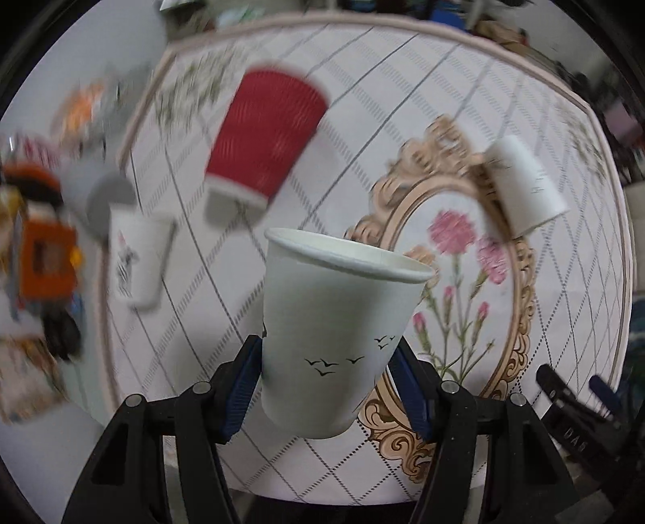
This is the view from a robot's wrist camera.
what is distance of point (391, 104) to the camera Answer: Around 214 mm
Next: point (372, 293) or point (437, 249), which is closer to the camera? Answer: Point (372, 293)
Point (347, 352) and point (227, 357): how much farther off is the second one? Answer: Around 135 mm
